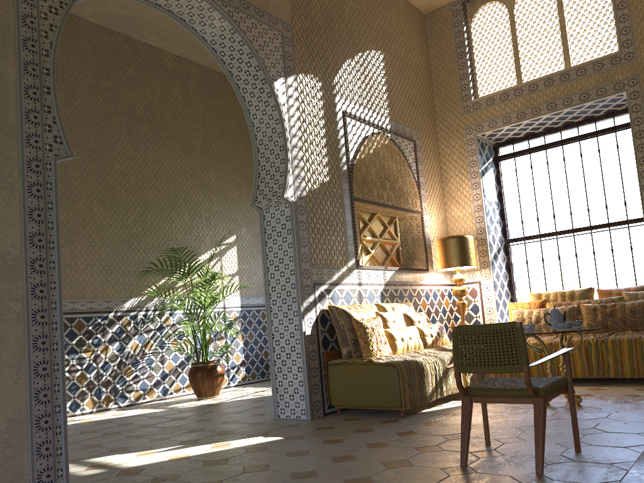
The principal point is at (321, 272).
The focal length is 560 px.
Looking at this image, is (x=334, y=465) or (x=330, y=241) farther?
(x=330, y=241)

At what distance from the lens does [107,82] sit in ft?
38.5

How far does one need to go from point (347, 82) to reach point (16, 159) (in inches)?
236

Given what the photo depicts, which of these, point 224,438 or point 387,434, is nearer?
point 387,434

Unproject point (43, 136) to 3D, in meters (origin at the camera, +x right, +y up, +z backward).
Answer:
(-2.66, 1.30, -5.31)

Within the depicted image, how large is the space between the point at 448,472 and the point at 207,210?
1010 cm

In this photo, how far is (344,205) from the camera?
9.06m

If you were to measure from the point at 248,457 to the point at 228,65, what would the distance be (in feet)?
18.1

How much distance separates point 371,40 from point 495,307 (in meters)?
5.74

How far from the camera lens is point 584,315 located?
9.54 metres

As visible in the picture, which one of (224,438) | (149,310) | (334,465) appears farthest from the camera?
(149,310)

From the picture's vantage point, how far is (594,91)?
10187 mm

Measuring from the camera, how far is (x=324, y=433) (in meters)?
6.78

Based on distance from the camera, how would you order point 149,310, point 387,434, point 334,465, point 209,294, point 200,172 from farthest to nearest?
1. point 200,172
2. point 149,310
3. point 209,294
4. point 387,434
5. point 334,465

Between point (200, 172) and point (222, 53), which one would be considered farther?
point (200, 172)

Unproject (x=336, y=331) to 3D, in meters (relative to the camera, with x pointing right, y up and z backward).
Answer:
(0.22, -0.88, -8.29)

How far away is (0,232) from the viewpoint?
16.1ft

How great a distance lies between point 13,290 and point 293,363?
3.99 m

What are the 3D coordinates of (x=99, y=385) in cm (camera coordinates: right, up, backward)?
(-431, -219, -1077)

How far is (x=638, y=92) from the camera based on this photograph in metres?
9.74

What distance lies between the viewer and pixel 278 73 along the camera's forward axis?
817 centimetres

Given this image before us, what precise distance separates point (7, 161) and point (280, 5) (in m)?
5.05

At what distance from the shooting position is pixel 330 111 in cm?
910
